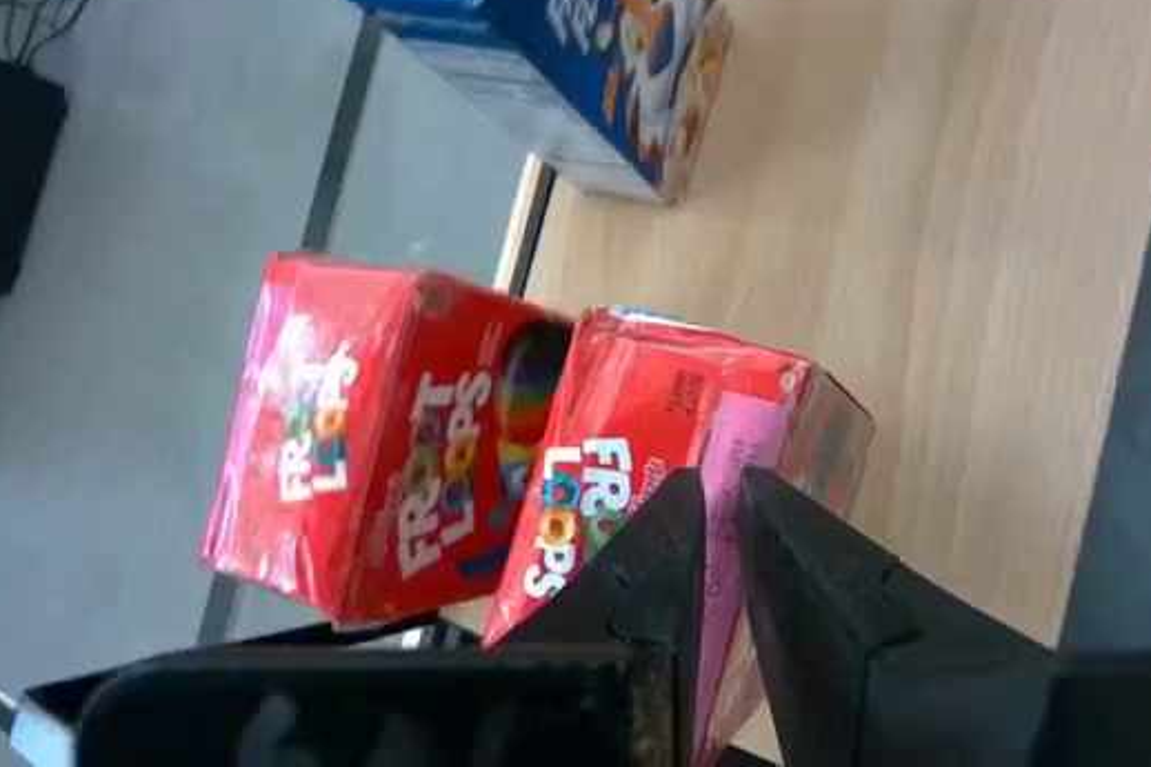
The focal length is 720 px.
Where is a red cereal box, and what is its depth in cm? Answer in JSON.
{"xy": [401, 370], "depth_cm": 14.0}
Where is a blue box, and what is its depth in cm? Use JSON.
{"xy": [578, 47], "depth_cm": 17.8}
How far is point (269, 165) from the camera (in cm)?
162.8
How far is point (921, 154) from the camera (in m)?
0.227
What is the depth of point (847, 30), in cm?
24.2
